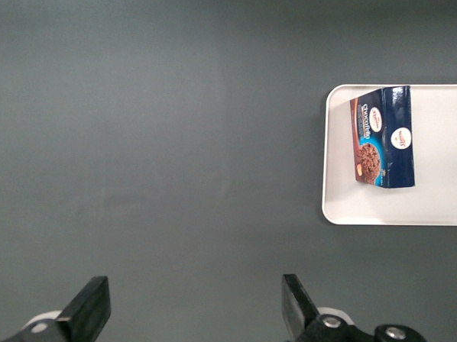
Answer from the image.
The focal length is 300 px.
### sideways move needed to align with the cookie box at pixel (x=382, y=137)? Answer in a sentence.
In the left-right direction, the cookie box at pixel (x=382, y=137) is displaced from the claw by 273 millimeters to the right.

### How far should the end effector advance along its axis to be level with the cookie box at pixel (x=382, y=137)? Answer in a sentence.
Only counting the approach direction, the cookie box at pixel (x=382, y=137) is forward of the fingertip plane by 305 millimeters.

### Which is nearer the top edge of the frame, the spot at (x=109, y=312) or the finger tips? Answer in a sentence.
The finger tips are nearer the top of the frame than the spot at (x=109, y=312).

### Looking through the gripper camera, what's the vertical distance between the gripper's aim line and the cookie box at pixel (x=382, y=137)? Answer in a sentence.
In the eye-in-hand camera, the up/down gap between the gripper's aim and the cookie box at pixel (x=382, y=137) is 70 millimeters up.

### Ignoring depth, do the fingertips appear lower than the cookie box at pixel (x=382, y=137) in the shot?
Yes.

